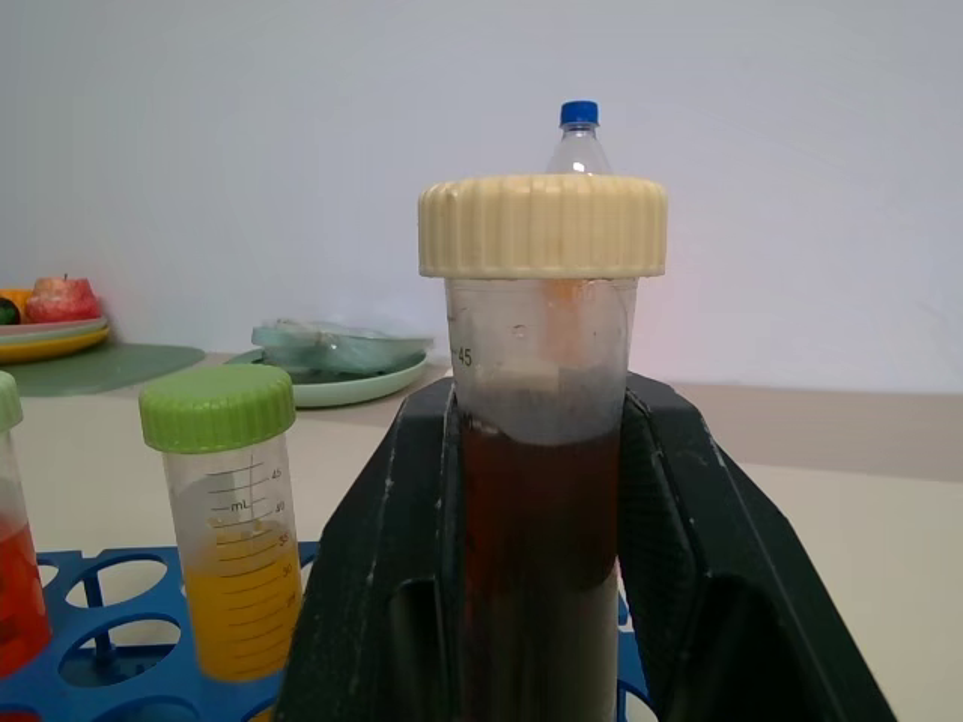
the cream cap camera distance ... 7 centimetres.
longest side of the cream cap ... 3 centimetres.
